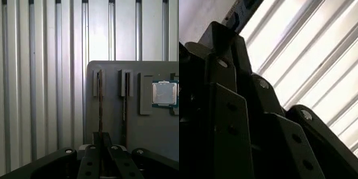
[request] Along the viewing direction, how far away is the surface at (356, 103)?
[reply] 11 inches
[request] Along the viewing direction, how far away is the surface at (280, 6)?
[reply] 8 inches
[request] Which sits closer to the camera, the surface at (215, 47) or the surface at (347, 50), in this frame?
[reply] the surface at (215, 47)
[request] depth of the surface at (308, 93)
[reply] 10 inches
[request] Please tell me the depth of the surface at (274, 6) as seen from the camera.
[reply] 8 inches
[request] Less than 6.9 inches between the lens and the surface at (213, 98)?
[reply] yes
